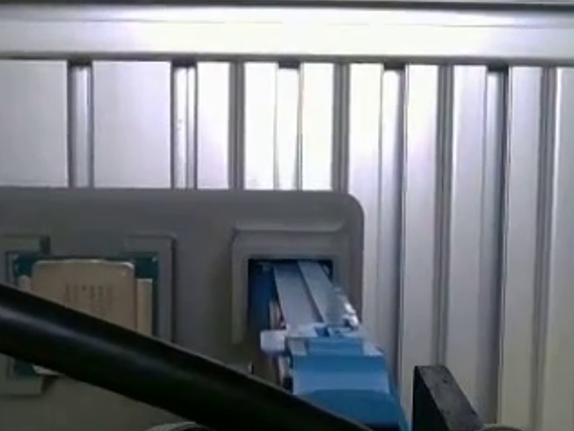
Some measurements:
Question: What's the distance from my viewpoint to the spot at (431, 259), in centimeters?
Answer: 27.8 centimeters

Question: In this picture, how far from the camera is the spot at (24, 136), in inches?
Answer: 10.6 inches

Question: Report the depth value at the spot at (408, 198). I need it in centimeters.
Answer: 27.6 centimeters

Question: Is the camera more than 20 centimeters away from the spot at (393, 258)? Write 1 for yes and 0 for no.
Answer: 1

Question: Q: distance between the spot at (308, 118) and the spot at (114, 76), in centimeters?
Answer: 7.5 centimeters

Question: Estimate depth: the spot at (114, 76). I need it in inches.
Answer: 10.6 inches

